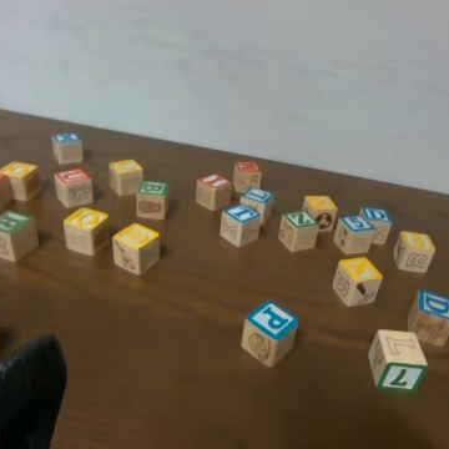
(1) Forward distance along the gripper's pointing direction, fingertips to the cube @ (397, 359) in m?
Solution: 0.144
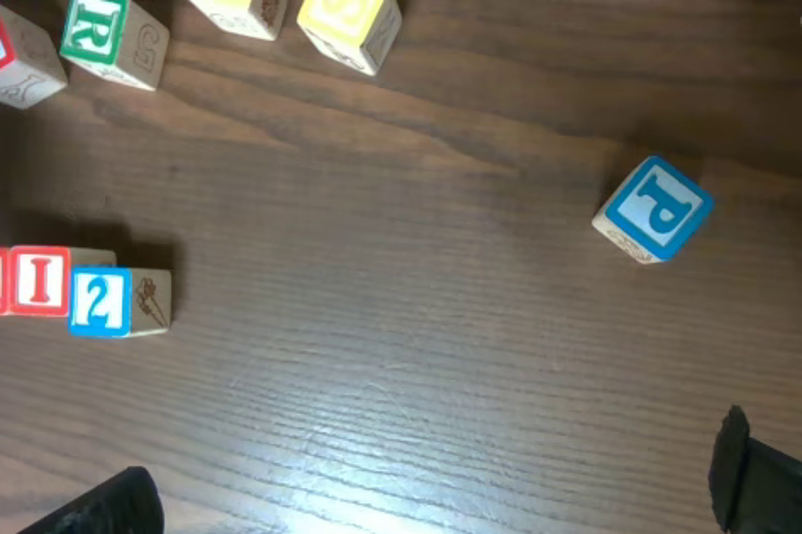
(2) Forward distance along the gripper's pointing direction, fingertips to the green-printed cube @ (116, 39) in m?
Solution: 0.186
